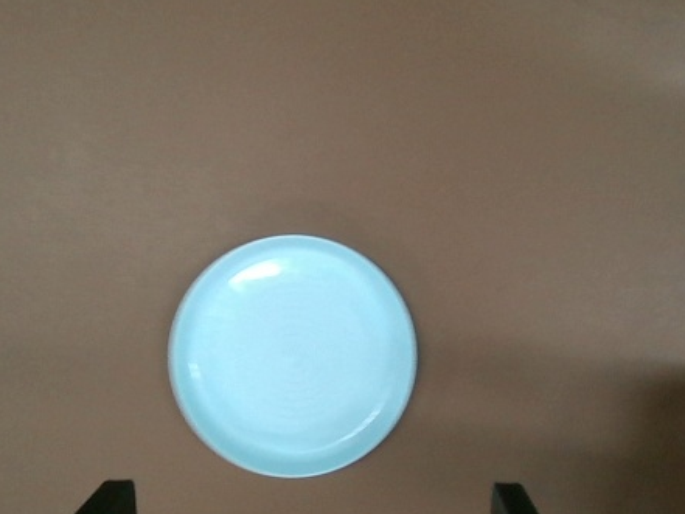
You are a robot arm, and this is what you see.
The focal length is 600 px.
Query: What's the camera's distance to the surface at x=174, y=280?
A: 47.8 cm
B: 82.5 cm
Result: A: 47.8 cm
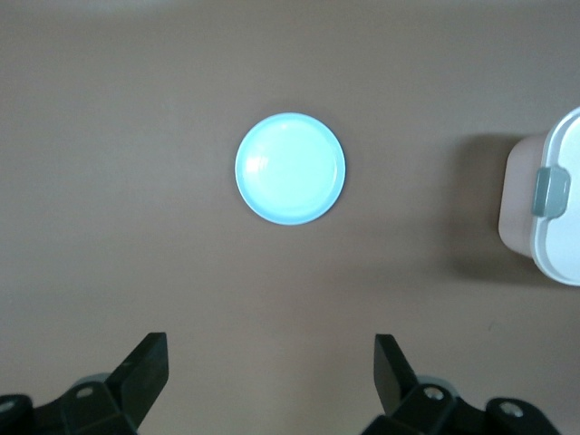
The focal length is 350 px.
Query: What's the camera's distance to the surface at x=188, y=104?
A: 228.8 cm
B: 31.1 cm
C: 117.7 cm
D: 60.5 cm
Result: D: 60.5 cm
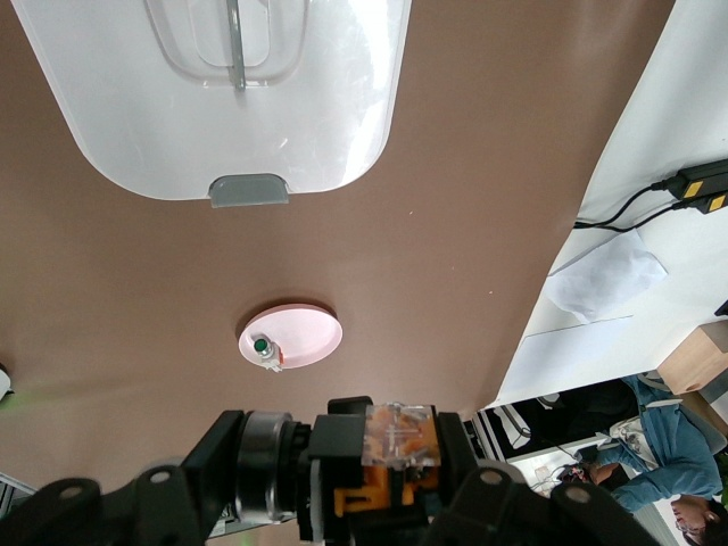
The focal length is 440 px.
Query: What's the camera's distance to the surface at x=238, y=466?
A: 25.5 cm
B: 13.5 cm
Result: B: 13.5 cm
